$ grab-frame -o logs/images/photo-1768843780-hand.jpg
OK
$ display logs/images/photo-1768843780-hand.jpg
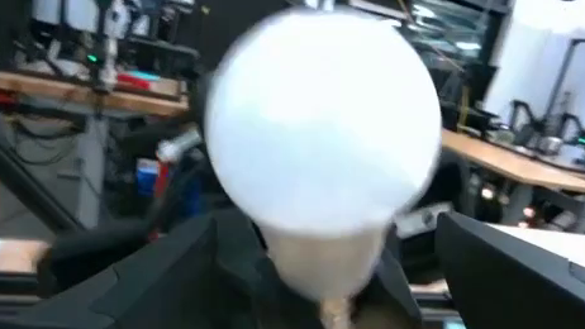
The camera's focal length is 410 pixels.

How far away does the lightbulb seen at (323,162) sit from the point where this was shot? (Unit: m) about 0.09 metres
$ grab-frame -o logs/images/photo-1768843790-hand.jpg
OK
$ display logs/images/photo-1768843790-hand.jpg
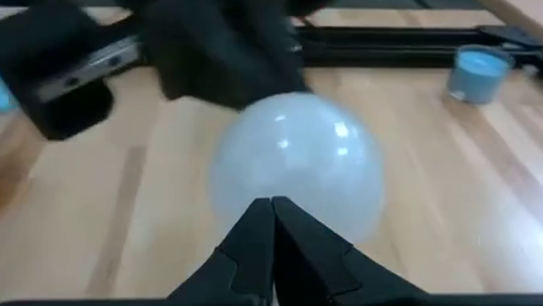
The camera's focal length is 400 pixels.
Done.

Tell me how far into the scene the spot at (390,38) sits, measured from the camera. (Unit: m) about 0.50 metres
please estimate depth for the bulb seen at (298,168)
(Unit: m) about 0.12 metres
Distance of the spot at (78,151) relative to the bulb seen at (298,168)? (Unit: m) about 0.27 metres
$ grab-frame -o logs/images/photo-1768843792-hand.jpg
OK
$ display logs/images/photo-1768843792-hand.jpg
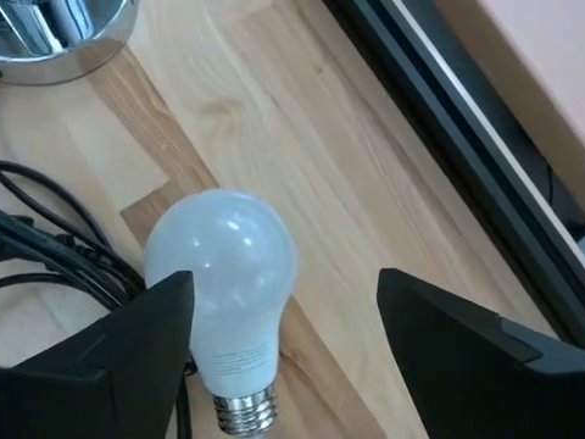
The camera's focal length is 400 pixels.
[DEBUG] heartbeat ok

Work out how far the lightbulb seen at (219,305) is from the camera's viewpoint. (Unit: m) about 0.13 metres
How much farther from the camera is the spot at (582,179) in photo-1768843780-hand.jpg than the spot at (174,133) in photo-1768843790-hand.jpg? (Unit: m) 2.33 metres
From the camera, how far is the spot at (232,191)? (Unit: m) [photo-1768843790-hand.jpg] about 0.13 metres
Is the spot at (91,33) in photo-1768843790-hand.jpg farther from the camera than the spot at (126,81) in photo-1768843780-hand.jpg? no
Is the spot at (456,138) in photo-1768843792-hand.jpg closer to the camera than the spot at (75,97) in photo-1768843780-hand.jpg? yes
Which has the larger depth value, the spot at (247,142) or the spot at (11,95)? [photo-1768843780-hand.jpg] the spot at (11,95)
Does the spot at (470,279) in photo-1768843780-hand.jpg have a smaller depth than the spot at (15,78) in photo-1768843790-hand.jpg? yes
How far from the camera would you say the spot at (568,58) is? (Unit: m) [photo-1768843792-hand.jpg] about 0.24 metres
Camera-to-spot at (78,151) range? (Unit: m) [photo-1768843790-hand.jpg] about 0.33 metres
